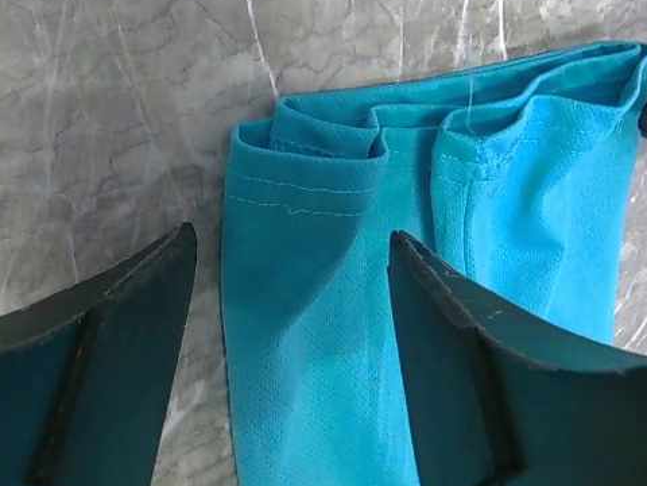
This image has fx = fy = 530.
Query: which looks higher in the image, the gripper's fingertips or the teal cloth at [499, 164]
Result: the teal cloth at [499, 164]
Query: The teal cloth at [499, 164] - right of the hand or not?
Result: yes
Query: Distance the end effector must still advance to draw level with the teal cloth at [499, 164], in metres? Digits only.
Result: 0.036
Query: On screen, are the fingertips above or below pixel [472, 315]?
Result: above
